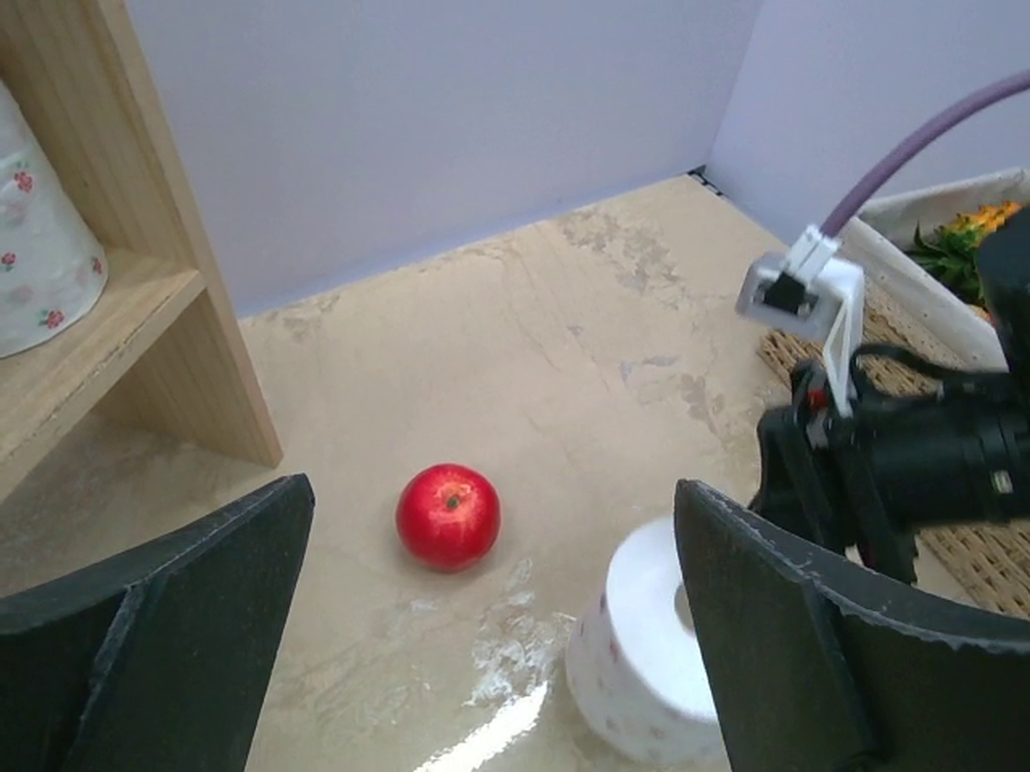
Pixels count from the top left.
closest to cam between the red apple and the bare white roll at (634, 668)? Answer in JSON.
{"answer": "bare white roll"}
